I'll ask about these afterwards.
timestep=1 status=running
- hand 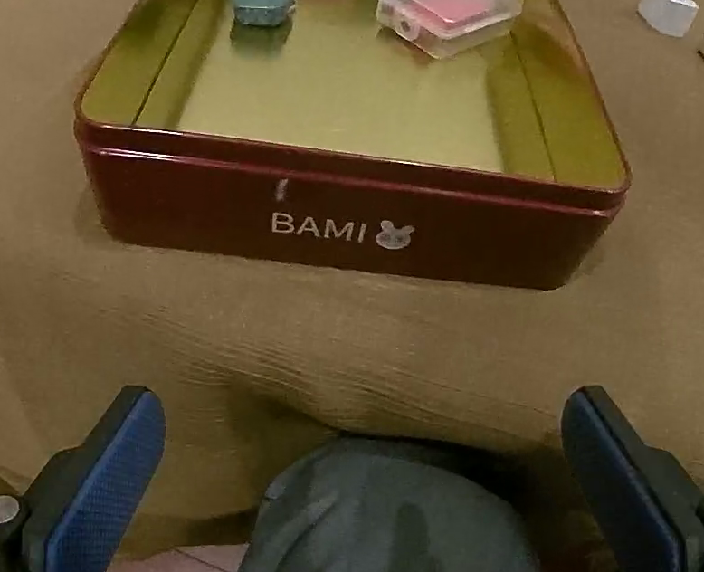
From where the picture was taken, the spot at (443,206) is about 16.3 cm away.
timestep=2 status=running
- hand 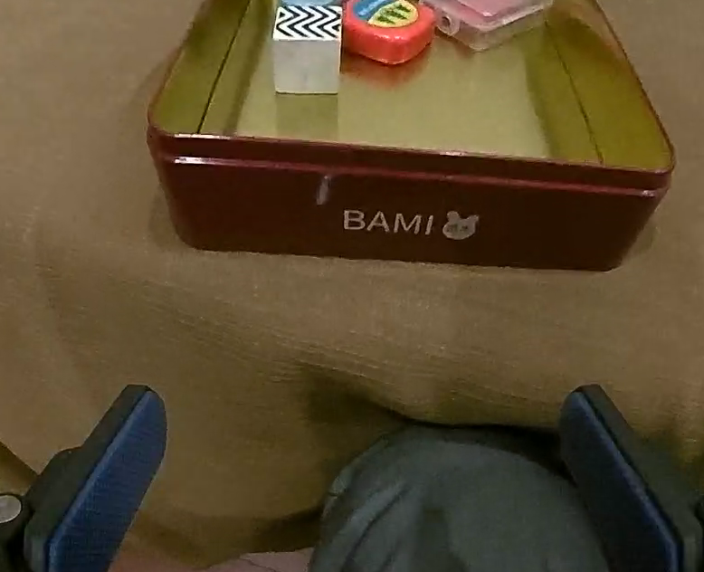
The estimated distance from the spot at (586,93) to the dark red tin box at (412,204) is 12.7 cm.
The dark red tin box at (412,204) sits 17.1 cm from the camera.
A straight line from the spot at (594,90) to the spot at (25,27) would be 35.3 cm long.
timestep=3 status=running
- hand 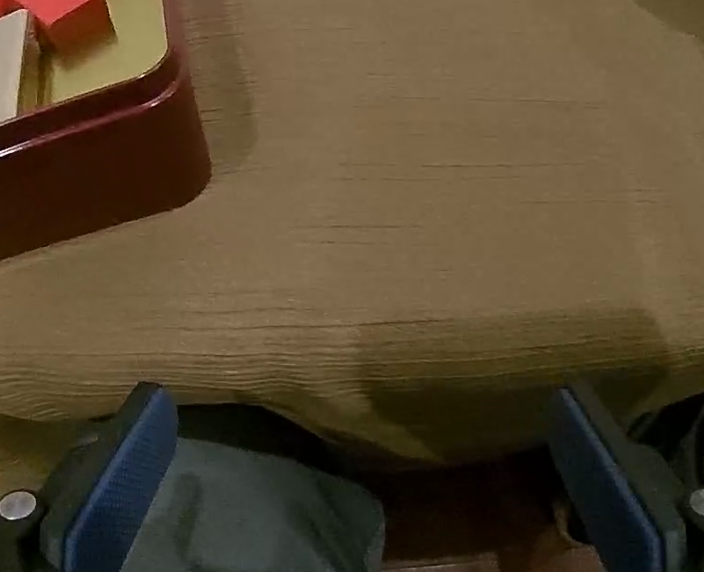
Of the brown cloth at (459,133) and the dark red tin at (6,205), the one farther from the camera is the brown cloth.
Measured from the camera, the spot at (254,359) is 15.3 cm away.
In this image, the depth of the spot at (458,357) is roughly 15.6 cm.
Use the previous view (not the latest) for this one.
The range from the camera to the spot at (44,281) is 22.3 cm.
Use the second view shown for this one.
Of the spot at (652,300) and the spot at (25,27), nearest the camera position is the spot at (652,300).
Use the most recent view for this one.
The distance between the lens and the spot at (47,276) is 16.2 cm.
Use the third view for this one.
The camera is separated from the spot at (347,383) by 15.3 cm.
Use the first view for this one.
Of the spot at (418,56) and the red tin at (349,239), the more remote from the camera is the spot at (418,56).
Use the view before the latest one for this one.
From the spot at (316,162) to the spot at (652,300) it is 13.9 cm.
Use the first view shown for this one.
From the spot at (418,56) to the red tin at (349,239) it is 14.1 cm.
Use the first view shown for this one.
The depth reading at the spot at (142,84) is 19.8 cm.
